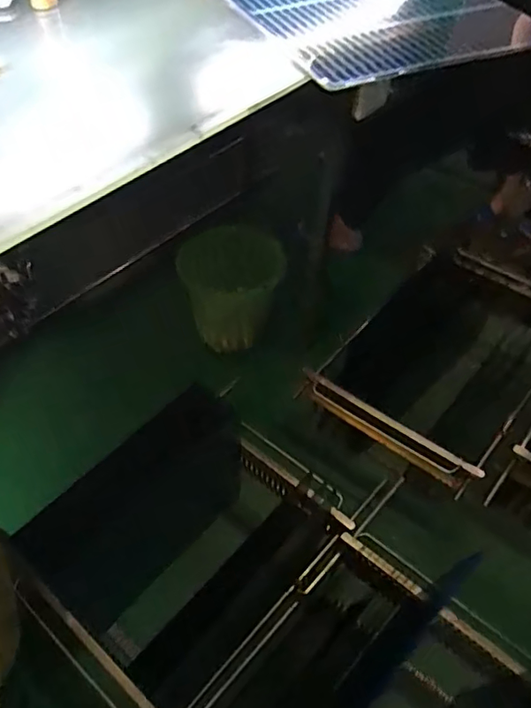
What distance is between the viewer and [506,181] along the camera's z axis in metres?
1.55

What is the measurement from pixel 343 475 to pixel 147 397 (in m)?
0.53

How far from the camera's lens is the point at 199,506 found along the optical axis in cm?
98.7

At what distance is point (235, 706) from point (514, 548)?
2.180 ft

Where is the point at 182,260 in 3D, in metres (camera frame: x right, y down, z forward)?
(-0.206, -0.206, 1.283)

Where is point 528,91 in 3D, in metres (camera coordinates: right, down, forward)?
(0.557, -0.546, 1.321)

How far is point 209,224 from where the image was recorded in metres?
1.30

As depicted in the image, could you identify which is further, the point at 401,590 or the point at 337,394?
the point at 337,394

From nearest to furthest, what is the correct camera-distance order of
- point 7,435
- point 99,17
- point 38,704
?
point 38,704, point 99,17, point 7,435

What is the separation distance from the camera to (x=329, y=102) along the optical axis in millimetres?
878

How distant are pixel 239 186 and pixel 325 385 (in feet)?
1.59

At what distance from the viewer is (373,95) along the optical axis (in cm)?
101.3

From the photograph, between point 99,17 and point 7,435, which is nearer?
point 99,17

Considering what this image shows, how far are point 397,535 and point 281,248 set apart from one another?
2.356 feet

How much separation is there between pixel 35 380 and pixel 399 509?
2.987 ft

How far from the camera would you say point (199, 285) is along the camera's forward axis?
1.30 meters

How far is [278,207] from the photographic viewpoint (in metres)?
1.33

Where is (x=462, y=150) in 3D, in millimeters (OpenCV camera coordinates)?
(468, -474, 1451)

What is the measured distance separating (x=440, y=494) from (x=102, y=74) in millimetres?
1001

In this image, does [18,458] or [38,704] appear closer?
[38,704]

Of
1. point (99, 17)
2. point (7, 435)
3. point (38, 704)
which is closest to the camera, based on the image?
point (38, 704)

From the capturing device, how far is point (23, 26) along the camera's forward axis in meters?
0.97

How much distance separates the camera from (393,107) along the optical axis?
1.32 m
